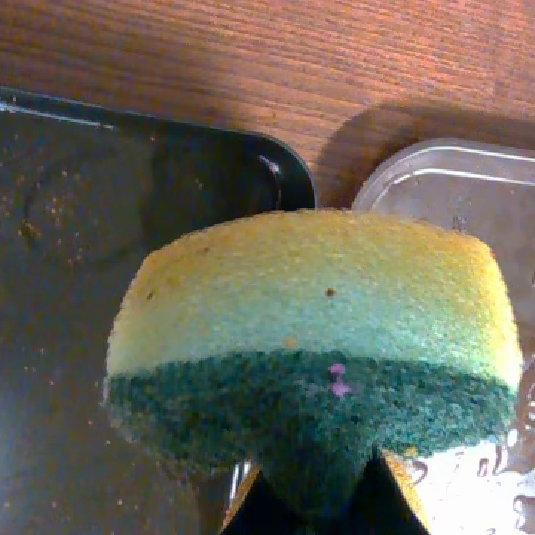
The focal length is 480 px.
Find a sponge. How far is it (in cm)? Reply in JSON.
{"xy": [314, 349], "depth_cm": 6.1}
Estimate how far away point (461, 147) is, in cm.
22.8
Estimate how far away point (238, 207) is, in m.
0.213
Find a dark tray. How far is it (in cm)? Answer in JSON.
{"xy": [26, 187], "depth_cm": 19.2}
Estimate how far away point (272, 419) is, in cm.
6.6
